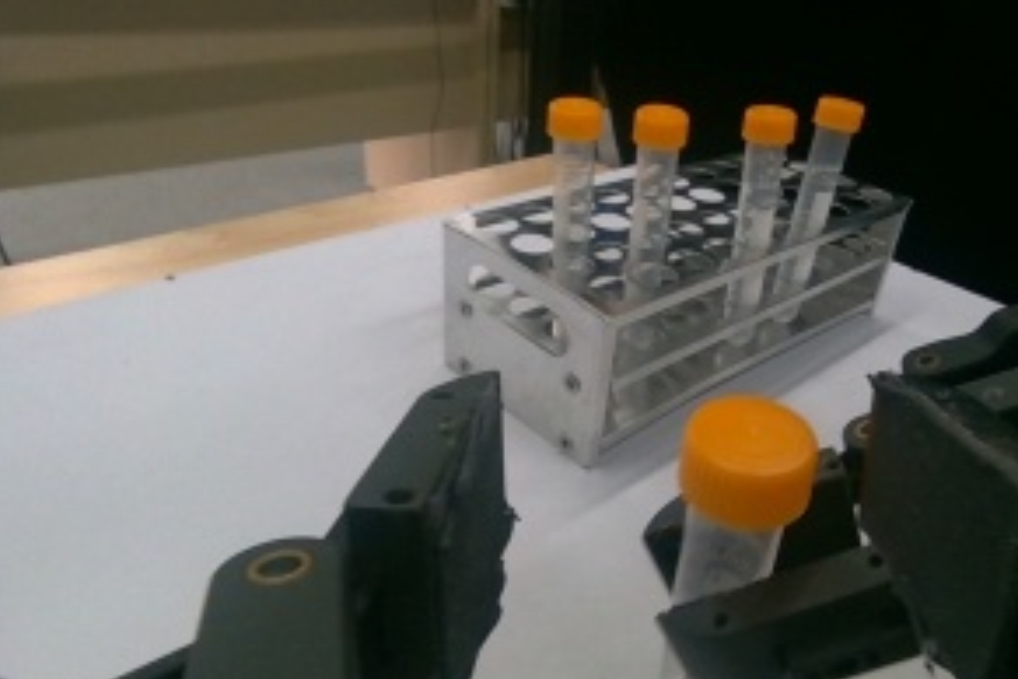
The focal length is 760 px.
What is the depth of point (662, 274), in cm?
31.2
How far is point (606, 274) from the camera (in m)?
0.306
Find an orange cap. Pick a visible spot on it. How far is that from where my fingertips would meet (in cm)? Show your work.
Where the fingertips would meet: at (675, 432), depth ≈ 11.2 cm
Orange cap: at (750, 453), depth ≈ 11.7 cm
Forward = object depth − fingertip depth = 11.7 − 11.2 = 0.5 cm
Right of the fingertips ≈ 1.2 cm
Down from the fingertips ≈ 0.3 cm
Total distance = √(forward² + right² + down²) = √(0.5² + 1.2² + 0.3²) = 1.3 cm
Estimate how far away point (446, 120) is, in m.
1.739
